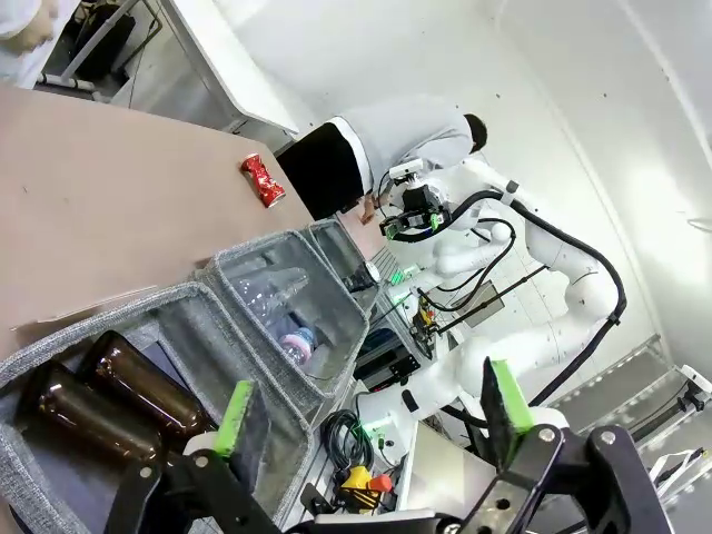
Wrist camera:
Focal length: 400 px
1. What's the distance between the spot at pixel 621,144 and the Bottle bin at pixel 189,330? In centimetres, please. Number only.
270.0
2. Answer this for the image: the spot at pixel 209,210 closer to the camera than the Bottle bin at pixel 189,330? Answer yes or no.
no
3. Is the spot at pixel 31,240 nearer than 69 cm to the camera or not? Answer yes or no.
yes
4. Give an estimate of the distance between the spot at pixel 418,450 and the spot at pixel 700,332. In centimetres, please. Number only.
266.1
